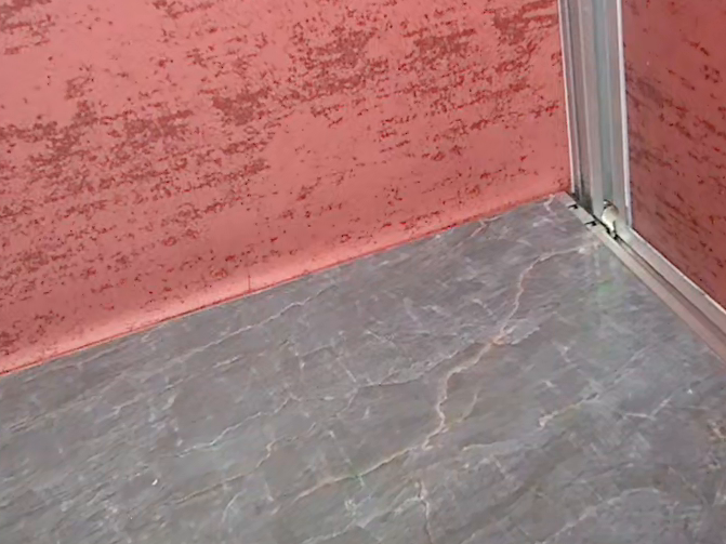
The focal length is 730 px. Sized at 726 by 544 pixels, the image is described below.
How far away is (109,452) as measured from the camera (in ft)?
1.371

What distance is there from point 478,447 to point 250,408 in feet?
0.448

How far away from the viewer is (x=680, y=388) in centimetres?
35.1

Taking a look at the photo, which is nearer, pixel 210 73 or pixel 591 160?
pixel 210 73

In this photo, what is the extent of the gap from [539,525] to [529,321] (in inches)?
5.33

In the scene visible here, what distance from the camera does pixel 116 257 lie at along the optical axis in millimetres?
520

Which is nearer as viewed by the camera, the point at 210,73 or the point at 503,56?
the point at 210,73

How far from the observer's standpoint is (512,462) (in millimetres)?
342

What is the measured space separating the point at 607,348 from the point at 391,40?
0.242 metres

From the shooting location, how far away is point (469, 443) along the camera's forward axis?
1.172 feet

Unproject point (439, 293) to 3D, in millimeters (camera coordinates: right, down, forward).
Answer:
(52, 12, 465)

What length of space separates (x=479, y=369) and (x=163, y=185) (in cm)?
24.5

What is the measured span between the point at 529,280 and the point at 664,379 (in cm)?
11.6

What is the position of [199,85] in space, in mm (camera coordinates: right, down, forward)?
(-102, -112, 480)

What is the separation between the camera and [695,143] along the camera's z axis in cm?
44.3

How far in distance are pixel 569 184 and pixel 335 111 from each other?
200mm

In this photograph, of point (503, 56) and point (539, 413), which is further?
point (503, 56)

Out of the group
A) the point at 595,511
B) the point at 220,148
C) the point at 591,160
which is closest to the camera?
the point at 595,511

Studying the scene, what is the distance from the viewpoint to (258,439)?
1.302ft

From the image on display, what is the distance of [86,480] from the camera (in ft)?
1.329

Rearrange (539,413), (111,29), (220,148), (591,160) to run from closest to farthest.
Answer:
(539,413) → (111,29) → (220,148) → (591,160)

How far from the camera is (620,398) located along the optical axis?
356 millimetres

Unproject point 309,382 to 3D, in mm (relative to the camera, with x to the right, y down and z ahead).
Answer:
(-28, 59, 427)
